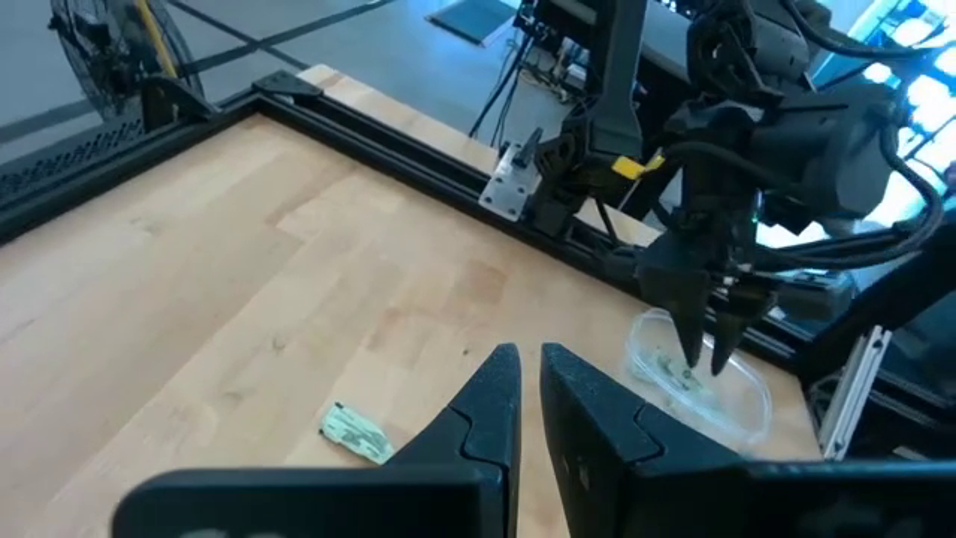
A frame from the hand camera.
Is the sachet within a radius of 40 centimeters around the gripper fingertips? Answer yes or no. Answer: Yes.
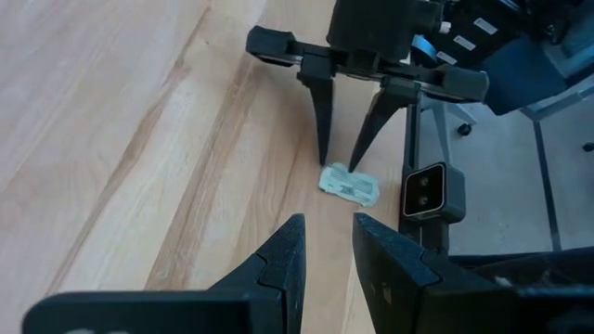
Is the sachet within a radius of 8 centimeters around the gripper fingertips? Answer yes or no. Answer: No.
